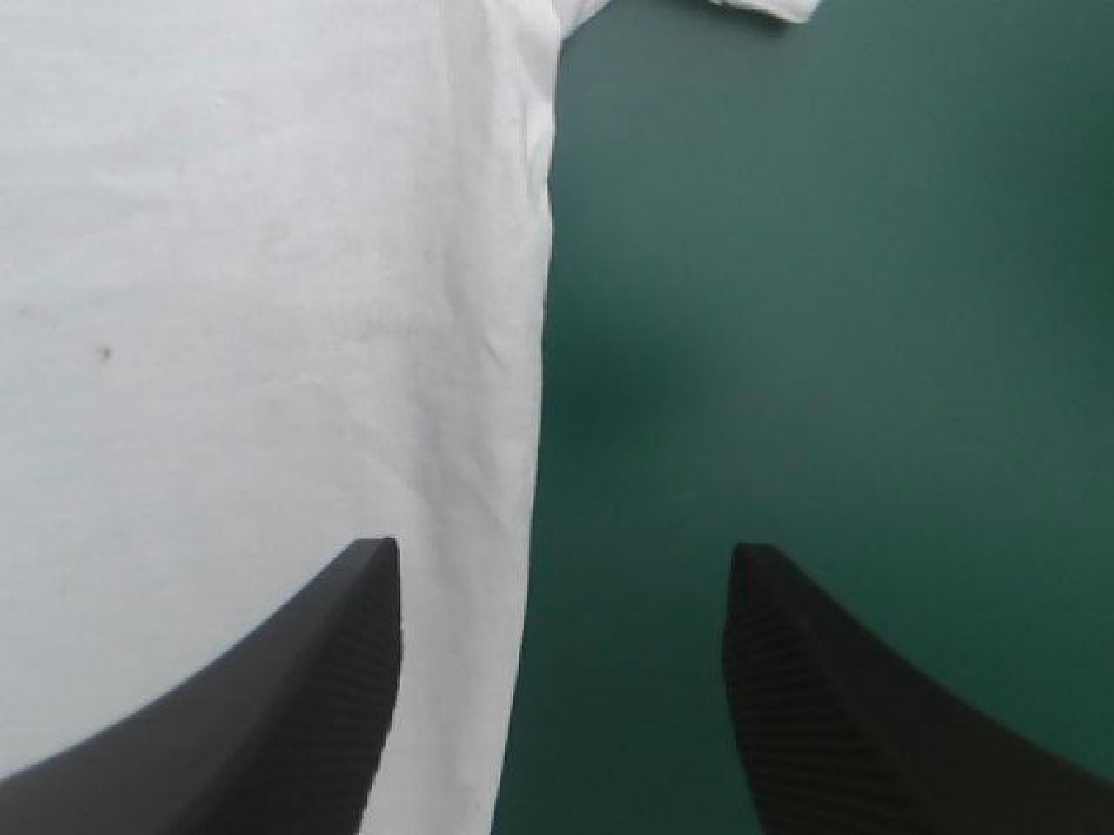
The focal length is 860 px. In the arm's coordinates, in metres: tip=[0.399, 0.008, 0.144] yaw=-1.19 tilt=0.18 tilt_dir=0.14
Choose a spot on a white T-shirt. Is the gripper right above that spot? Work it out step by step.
White T-shirt: at (275, 207)
Spot straight below the gripper: (548, 470)
Gap right in the image ≈ -0.055 m
Gap up in the image ≈ 0.054 m
Image right, in the arm's axes = (cos(yaw), sin(yaw)) = (cos(-1.19), sin(-1.19)) = (0.372, -0.928)
Image up, in the arm's axes = (-sin(yaw), cos(yaw)) = (0.928, 0.372)
Move = gap right * image right + gap up * image up = -0.055 * (0.372, -0.928) + 0.054 * (0.928, 0.372) = (0.030, 0.071) m
New position = tip + move = (0.399, 0.008) + (0.030, 0.071) = (0.429, 0.079) m
Length of the move = sqrt(0.030^2 + 0.071^2) = 0.077 m
Lined up (within 0.02 m)? 0.077 >= 0.02, so no
